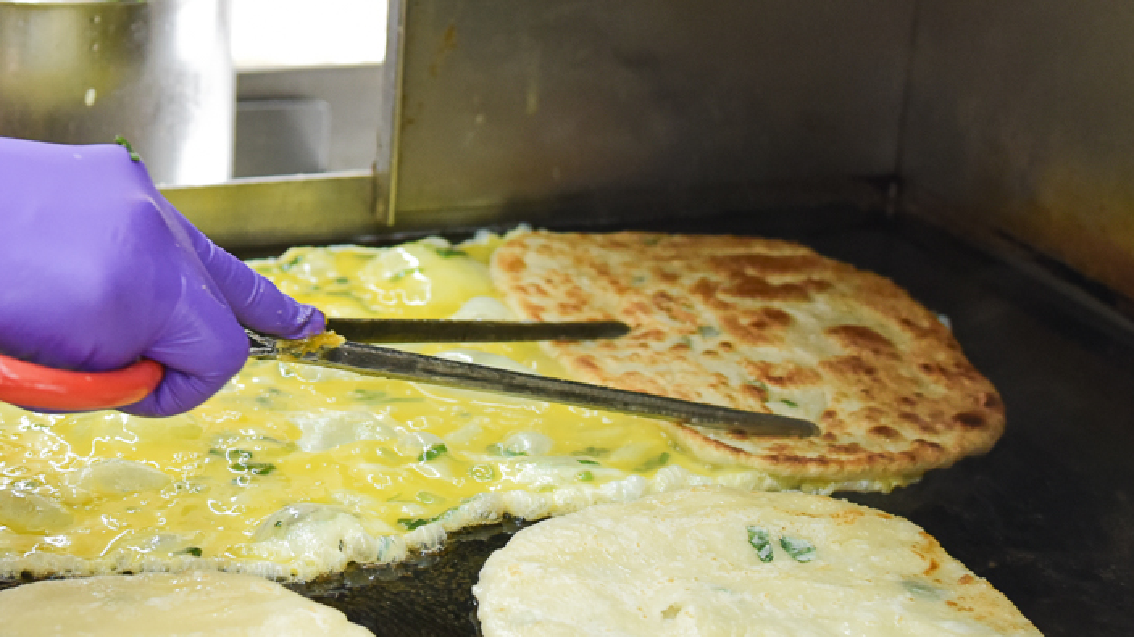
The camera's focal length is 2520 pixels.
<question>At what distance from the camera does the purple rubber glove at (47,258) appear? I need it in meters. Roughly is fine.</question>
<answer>0.79 m</answer>
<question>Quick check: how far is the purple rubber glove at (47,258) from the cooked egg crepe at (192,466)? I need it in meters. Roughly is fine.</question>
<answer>0.14 m</answer>
